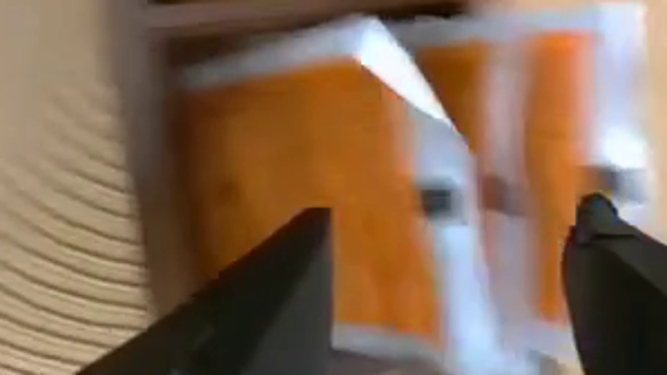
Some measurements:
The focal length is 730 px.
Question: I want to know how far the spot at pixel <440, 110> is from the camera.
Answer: Roughly 13cm.

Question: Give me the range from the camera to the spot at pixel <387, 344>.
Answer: Roughly 14cm.

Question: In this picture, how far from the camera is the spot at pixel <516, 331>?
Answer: Roughly 13cm.

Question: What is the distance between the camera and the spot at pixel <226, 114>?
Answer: Roughly 15cm.

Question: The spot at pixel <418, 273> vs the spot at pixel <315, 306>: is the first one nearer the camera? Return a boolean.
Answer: False

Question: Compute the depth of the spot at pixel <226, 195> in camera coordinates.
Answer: Roughly 15cm.

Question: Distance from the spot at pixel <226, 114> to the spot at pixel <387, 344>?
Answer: Roughly 5cm.

